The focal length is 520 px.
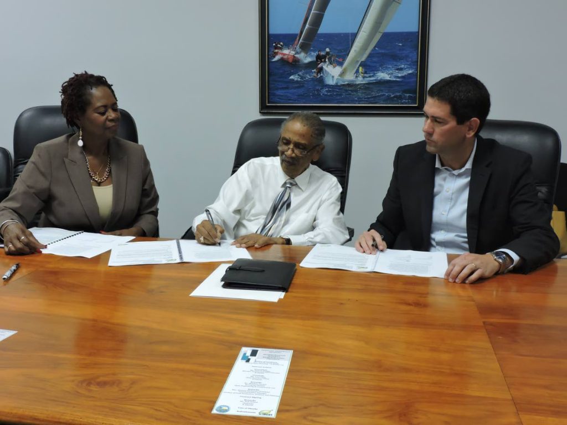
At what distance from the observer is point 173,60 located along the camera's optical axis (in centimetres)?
317

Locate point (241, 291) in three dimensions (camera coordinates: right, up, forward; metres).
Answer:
(-0.11, -0.21, 1.40)

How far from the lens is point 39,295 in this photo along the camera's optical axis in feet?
4.50

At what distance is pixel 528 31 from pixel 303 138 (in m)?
1.48

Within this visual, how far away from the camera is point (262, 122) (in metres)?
2.50

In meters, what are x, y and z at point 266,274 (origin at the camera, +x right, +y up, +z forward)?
(-0.05, -0.17, 1.46)

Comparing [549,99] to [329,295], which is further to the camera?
[549,99]

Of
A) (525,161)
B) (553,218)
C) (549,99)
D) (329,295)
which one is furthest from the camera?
(549,99)

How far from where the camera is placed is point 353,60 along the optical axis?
9.77ft

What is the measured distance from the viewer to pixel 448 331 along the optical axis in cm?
115

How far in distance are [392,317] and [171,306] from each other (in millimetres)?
539

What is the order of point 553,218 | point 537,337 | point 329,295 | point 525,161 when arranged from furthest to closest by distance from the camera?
point 553,218
point 525,161
point 329,295
point 537,337

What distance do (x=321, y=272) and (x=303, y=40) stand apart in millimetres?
1850

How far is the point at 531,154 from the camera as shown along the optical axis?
2.02m

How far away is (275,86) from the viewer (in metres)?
3.07

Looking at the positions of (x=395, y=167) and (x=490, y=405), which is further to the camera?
(x=395, y=167)

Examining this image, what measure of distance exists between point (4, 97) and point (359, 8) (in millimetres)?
2298

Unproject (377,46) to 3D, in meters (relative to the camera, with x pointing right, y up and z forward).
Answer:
(0.53, 0.93, 2.93)

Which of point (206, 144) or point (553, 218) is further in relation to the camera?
point (206, 144)

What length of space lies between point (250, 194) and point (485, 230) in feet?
3.33

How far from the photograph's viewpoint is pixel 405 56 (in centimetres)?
290

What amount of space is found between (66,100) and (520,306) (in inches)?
75.8

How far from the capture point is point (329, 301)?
133cm
